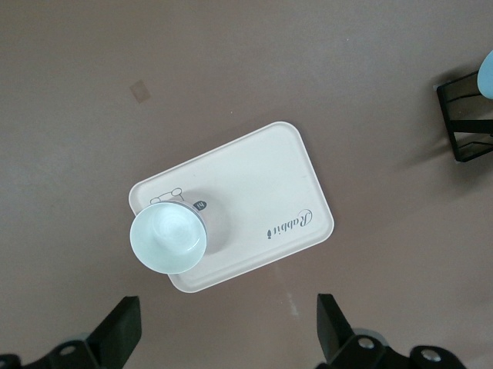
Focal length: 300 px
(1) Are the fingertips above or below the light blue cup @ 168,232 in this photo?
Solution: Below
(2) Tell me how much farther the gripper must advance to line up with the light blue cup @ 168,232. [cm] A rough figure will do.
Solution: 34 centimeters
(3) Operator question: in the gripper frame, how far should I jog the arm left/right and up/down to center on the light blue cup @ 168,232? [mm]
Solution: Left by 127 millimeters and down by 43 millimeters
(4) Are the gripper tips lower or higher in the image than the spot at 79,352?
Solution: Higher
